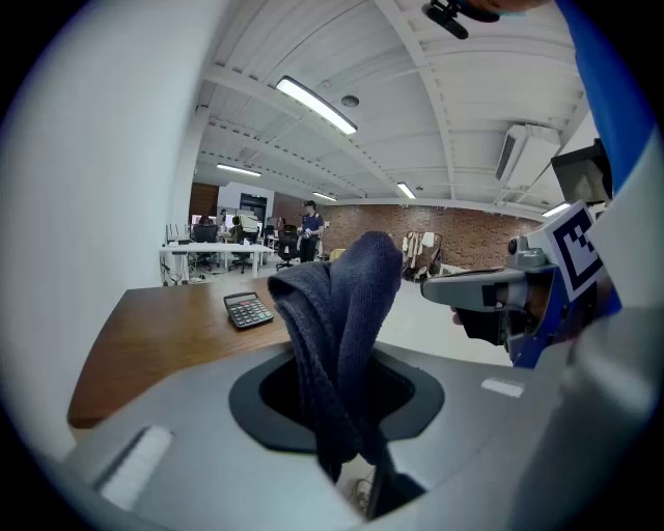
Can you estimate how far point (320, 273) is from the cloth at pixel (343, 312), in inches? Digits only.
1.2

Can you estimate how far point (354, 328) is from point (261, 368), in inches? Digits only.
2.1

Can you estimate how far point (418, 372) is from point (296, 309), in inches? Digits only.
2.9

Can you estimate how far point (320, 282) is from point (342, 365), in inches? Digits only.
2.0

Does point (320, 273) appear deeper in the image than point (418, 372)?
yes

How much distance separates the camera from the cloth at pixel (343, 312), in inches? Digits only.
3.6

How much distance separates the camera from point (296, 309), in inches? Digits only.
3.5

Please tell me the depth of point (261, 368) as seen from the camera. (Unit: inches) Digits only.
2.7

